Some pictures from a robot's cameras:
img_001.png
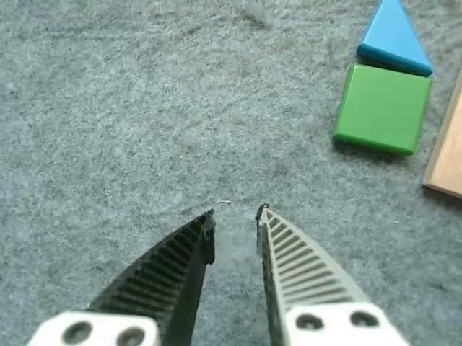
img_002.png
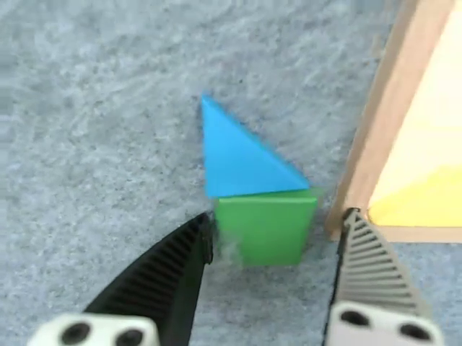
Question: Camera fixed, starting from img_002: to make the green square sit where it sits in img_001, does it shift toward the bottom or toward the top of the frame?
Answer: toward the top

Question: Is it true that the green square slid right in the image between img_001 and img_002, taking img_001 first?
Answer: no

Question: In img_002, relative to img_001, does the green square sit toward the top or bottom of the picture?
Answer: bottom

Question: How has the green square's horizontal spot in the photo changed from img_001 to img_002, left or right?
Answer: left

